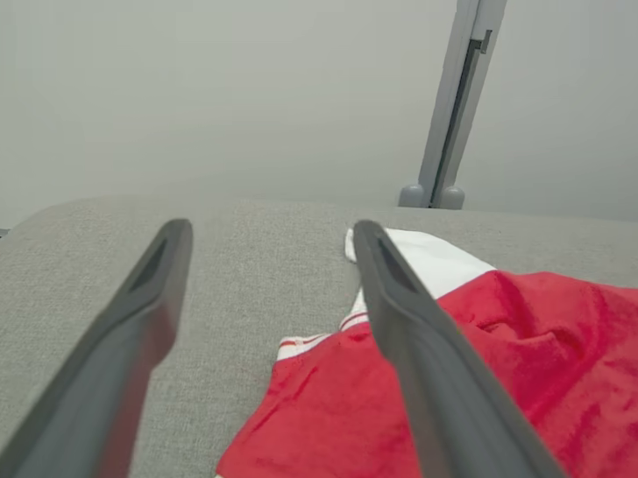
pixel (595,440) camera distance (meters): 0.236
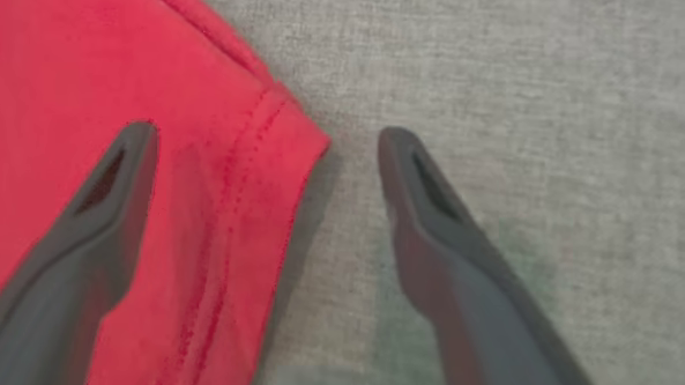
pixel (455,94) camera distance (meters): 0.134
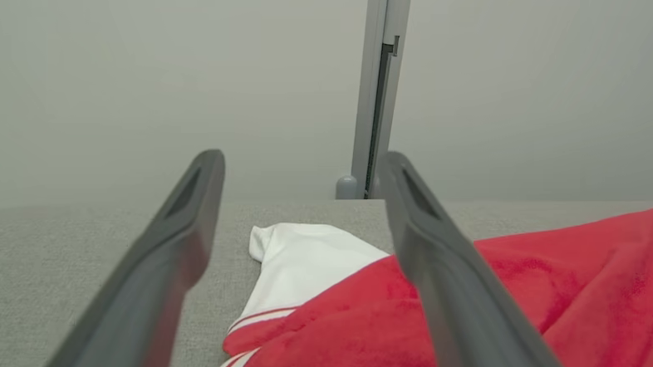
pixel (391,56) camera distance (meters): 0.685
